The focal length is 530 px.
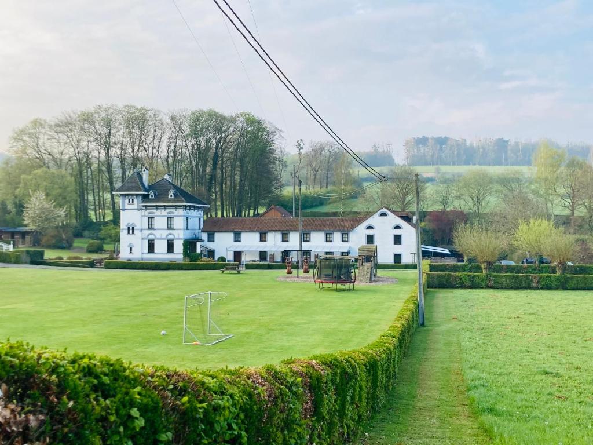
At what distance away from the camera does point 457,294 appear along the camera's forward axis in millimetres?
38344

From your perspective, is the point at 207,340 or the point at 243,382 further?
the point at 207,340

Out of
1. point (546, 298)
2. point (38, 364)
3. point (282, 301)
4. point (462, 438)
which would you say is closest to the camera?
point (38, 364)

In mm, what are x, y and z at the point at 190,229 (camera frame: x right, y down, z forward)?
(-12509, 784, 62812)

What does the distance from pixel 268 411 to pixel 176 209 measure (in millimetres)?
56647

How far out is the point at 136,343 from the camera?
17219 mm

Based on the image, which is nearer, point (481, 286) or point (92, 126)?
point (481, 286)

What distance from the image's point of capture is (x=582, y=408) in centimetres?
1181

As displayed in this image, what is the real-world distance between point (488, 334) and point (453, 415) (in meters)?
10.9

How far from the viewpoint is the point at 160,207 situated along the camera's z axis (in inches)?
2426

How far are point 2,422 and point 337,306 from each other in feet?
80.4

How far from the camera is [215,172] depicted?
258 feet

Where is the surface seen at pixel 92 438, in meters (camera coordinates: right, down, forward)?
(-1.55, 1.63, 4.04)

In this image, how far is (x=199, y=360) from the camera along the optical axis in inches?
594

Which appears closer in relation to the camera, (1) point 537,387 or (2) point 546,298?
(1) point 537,387

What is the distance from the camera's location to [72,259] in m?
55.8

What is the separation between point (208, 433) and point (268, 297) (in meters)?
25.7

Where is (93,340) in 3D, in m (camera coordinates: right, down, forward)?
(-6.66, 3.88, 17.50)

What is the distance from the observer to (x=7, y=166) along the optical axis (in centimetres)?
7519

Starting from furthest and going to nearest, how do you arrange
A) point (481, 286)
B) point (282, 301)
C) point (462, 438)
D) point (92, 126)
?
point (92, 126), point (481, 286), point (282, 301), point (462, 438)

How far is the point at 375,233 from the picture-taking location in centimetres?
6038

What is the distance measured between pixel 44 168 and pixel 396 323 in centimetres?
6769

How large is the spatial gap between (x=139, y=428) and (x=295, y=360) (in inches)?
177
